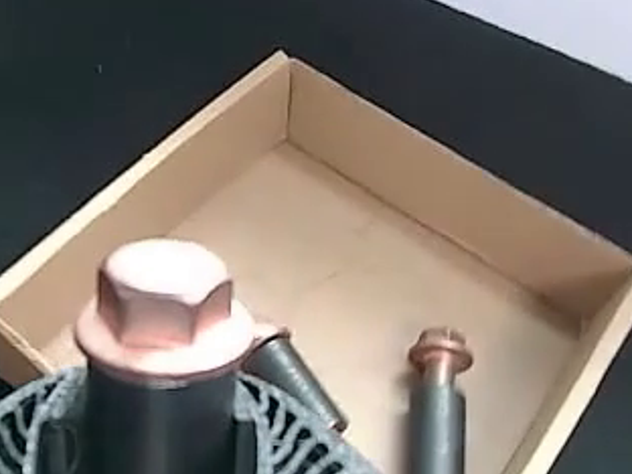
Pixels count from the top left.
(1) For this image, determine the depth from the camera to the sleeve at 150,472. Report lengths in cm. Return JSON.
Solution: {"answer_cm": 11.7}
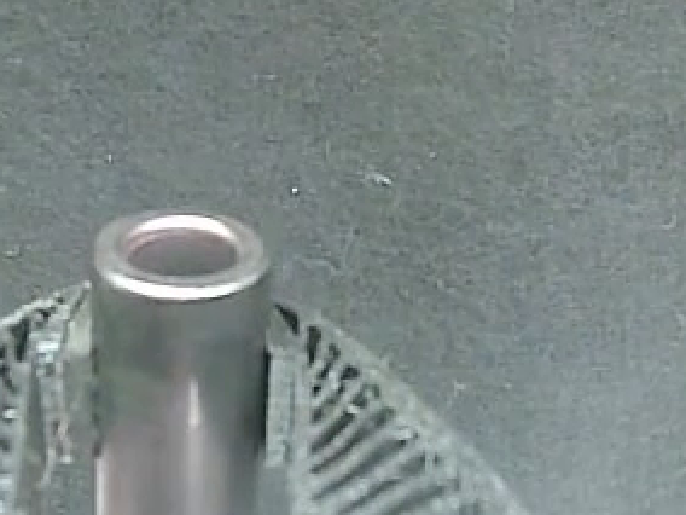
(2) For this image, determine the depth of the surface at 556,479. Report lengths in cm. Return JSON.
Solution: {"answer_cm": 26.7}
